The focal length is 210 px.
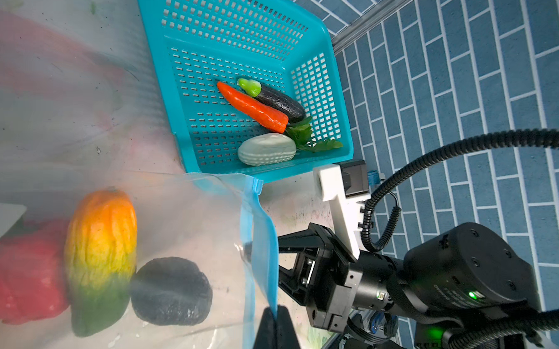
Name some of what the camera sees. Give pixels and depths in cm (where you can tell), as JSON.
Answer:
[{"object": "zipper", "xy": [266, 265]}, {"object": "zip-top bag", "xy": [193, 217]}, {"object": "basket", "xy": [183, 120], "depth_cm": 21.5}, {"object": "food", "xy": [101, 249], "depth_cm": 16.5}]

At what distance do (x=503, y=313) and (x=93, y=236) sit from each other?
316 millimetres

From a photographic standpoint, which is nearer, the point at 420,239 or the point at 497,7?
the point at 497,7

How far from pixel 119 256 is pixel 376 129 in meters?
0.707

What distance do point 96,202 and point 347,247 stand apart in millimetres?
233

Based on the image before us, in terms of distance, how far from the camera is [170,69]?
21.3cm

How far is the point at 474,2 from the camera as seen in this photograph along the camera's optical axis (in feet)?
1.698

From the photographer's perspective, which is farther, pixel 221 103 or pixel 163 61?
pixel 221 103

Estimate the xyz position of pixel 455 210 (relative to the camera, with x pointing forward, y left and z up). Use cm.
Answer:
(56.5, -47.2, -9.2)

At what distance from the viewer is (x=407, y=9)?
0.602 meters

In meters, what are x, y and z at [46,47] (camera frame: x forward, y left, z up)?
(0.229, 0.248, 0.127)

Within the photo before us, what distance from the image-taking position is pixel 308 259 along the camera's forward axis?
0.203 meters

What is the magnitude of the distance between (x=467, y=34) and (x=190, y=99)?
63.8 cm

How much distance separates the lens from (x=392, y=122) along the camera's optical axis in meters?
0.652

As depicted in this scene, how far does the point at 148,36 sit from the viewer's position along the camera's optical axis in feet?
0.671

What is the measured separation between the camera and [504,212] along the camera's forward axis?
1.651 feet

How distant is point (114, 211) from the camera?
6.87 inches

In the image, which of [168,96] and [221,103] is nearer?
[168,96]
